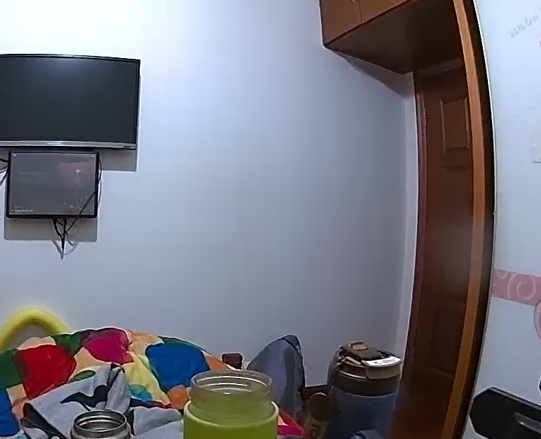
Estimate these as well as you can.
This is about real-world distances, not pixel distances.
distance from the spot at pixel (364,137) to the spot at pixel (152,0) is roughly 4.7 feet
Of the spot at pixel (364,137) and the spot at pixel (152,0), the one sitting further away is the spot at pixel (364,137).
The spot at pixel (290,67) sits 7.9 feet from the camera.
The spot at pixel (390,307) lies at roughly 8.9 feet from the camera.
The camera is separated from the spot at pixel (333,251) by 8.2 feet.
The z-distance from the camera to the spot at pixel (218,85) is 7.2 feet.
